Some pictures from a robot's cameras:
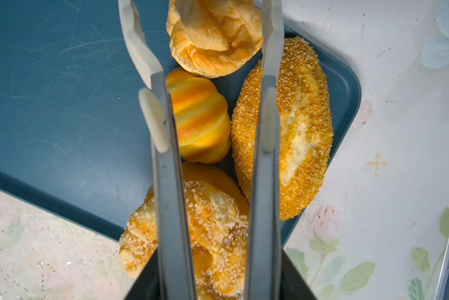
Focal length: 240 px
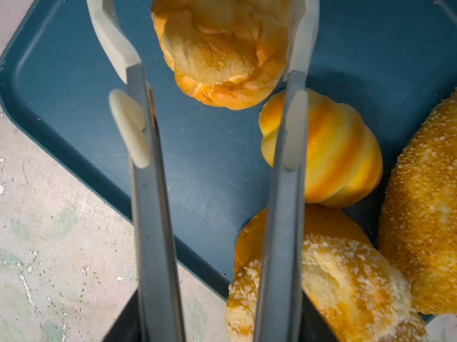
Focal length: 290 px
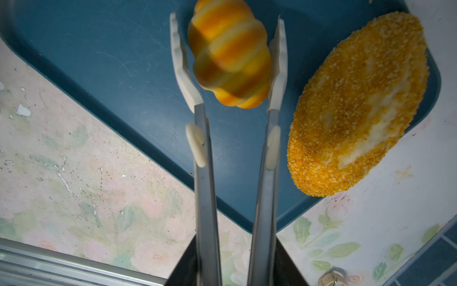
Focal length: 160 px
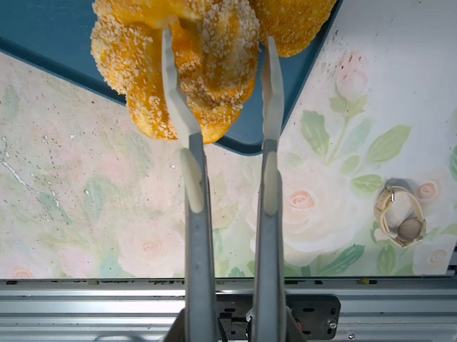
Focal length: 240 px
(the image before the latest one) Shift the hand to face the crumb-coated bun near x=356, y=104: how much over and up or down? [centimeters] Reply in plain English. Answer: To point right at the crumb-coated bun near x=356, y=104, I need to shift 9.5 centimeters to the right and 6.2 centimeters up.
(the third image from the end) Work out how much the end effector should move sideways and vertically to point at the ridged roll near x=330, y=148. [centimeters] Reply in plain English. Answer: Pointing the fingers straight at the ridged roll near x=330, y=148 calls for a shift of 7.2 centimeters to the right and 0.1 centimeters up.
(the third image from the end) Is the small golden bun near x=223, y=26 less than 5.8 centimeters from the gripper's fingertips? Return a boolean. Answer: false
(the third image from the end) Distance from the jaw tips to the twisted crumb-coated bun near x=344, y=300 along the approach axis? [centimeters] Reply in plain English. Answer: The twisted crumb-coated bun near x=344, y=300 lies ahead of the gripper tips, along the gripper axis, by 4.0 centimeters.
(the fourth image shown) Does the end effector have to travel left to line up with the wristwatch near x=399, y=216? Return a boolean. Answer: false
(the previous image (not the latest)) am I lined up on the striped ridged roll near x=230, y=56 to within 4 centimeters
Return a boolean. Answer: false
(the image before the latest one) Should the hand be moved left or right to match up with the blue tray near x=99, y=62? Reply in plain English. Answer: With the gripper as reference, the blue tray near x=99, y=62 sits to the left.
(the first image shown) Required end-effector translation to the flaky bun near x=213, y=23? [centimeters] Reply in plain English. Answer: Reaching the flaky bun near x=213, y=23 means the fingers travel 0.2 centimeters to the right, 6.6 centimeters up and 13.9 centimeters forward.
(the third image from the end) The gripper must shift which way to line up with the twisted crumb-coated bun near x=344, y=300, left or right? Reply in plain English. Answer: To grasp the twisted crumb-coated bun near x=344, y=300, the jaws have to slide right.
